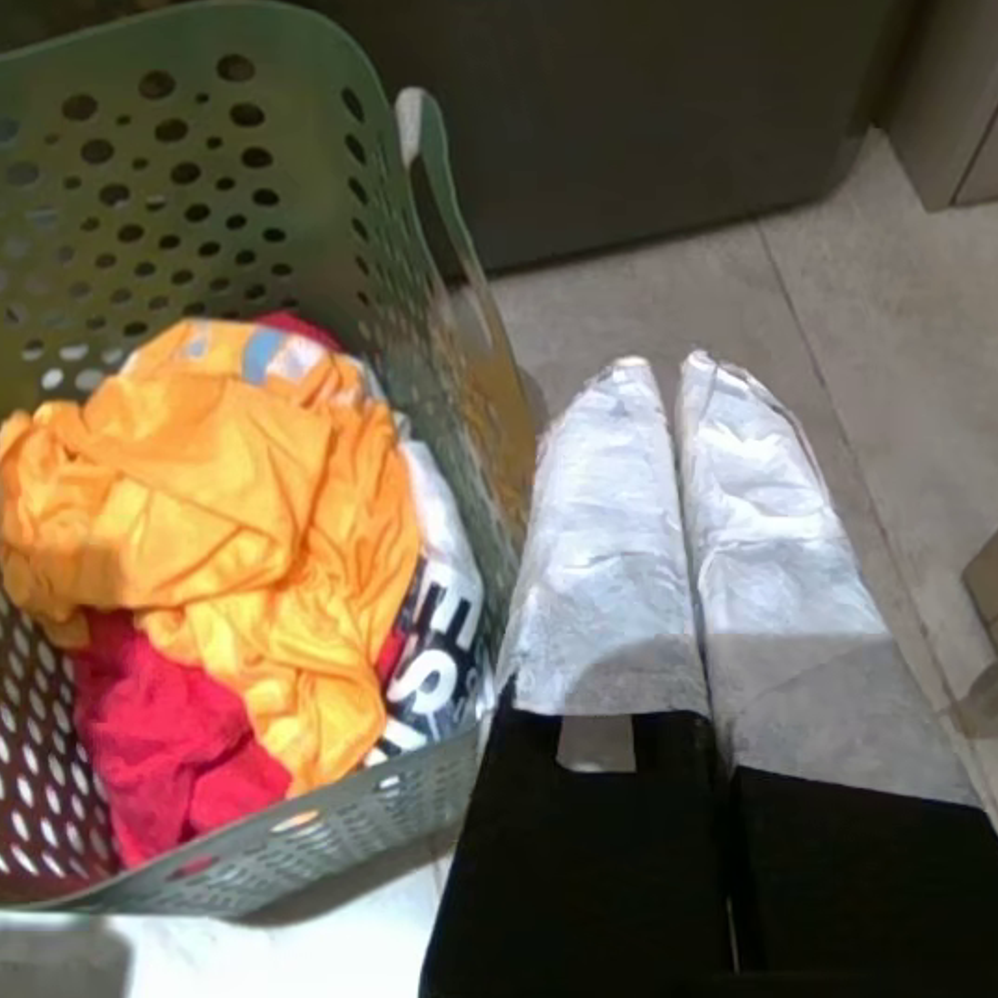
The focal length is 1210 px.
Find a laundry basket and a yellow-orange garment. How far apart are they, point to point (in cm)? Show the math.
Laundry basket: pixel (131, 177), depth ≈ 64.6 cm
Yellow-orange garment: pixel (205, 508), depth ≈ 65.0 cm
Gap across the image ≈ 18.2 cm
Depth gap = 65.0 - 64.6 = 0.4 cm
Straight-line distance = √(gap across the image² + depth gap²) = √(18.2² + 0.4²) = 18.2 cm
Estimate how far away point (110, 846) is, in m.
0.633
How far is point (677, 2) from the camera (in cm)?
70.2
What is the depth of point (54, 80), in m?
0.582
